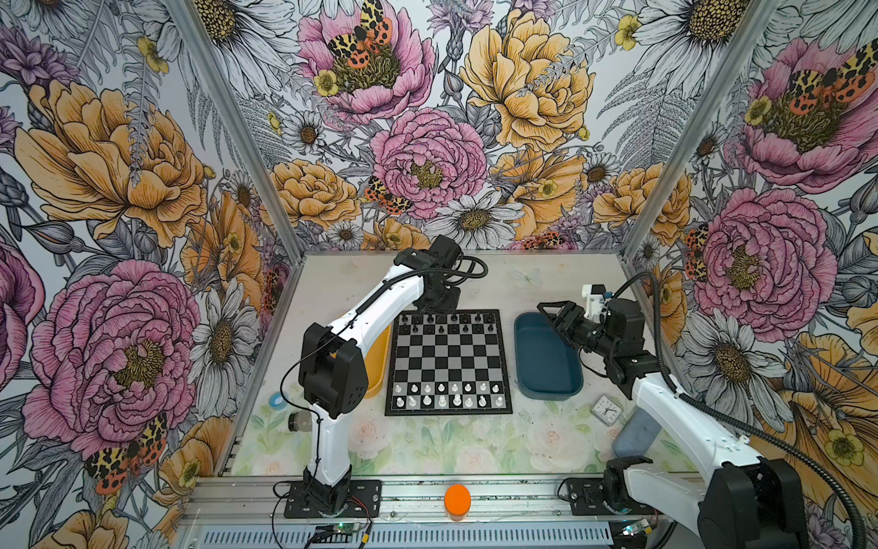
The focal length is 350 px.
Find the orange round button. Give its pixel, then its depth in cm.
(457, 499), 67.0 cm
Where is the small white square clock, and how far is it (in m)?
(606, 409), 0.863 m
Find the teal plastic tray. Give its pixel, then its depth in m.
(548, 368), 0.932 m
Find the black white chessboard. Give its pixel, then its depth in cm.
(447, 362), 94.7 cm
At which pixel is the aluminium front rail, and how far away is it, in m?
(218, 500), 0.769 m
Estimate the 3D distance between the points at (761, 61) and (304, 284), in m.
1.32
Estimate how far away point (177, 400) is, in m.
0.72
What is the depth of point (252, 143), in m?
0.94
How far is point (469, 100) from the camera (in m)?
0.89
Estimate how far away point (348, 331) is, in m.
0.52
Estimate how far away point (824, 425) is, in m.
0.63
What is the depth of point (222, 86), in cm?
82.4
